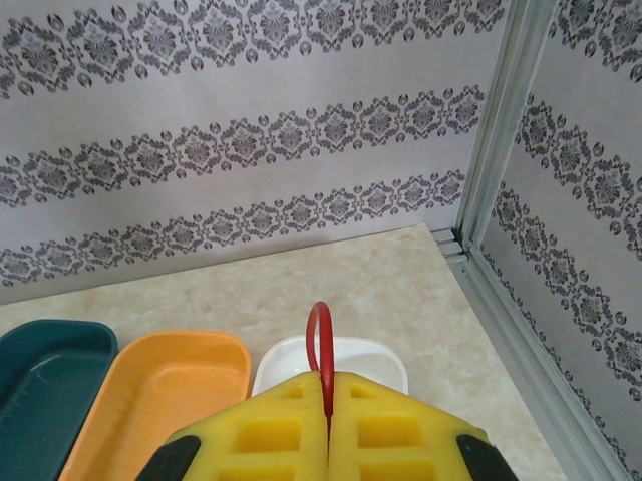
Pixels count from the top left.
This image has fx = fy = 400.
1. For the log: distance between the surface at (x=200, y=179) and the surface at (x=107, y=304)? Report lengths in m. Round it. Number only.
0.25
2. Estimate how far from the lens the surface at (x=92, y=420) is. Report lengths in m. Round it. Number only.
0.41
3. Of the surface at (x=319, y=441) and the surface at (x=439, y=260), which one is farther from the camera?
surface at (x=439, y=260)
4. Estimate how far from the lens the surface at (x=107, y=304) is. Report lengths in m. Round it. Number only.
0.59
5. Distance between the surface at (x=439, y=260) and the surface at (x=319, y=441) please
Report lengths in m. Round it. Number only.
0.58
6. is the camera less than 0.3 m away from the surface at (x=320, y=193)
no
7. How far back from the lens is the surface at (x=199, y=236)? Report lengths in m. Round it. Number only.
0.59
